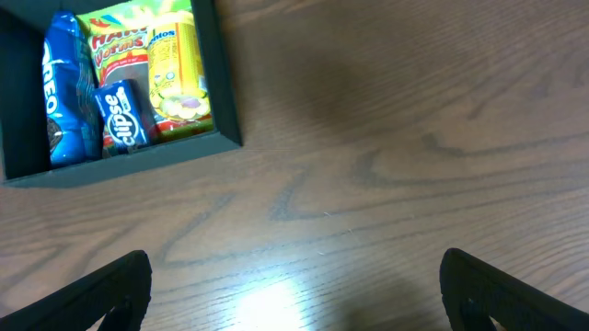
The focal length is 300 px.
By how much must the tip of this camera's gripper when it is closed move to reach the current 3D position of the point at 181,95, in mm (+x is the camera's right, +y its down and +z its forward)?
(-94, -94, 160)

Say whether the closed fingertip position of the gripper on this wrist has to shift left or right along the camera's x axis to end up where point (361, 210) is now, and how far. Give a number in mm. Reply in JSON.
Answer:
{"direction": "right", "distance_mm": 72}

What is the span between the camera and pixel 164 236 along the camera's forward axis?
32.1 cm

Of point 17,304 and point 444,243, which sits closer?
point 444,243

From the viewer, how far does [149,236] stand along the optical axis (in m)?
0.322

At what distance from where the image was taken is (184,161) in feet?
1.072

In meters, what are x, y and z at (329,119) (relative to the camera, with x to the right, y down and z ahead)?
(0.040, -0.047, 0.321)

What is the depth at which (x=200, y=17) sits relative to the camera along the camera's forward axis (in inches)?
10.71

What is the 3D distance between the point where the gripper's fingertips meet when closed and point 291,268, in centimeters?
22.4

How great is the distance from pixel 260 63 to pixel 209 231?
0.192 metres

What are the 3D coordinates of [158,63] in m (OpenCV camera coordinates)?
(-0.115, -0.087, 0.257)

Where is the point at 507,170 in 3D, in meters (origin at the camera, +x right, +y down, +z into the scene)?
(0.218, 0.007, 0.299)

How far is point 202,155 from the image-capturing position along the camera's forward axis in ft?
1.046

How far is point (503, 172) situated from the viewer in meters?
0.299

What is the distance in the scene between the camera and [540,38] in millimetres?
312

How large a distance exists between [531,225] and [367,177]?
16.6 cm

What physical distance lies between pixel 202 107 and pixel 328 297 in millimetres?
224

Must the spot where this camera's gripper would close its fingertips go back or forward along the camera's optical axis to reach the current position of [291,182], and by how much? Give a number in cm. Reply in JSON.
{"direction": "forward", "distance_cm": 22.2}

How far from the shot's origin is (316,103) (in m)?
0.324

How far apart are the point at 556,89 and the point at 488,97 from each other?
2.66 inches

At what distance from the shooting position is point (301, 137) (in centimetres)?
32.1

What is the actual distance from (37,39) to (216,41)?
202 millimetres

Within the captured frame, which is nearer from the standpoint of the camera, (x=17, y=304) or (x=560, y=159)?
(x=560, y=159)

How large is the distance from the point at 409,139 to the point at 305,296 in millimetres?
194
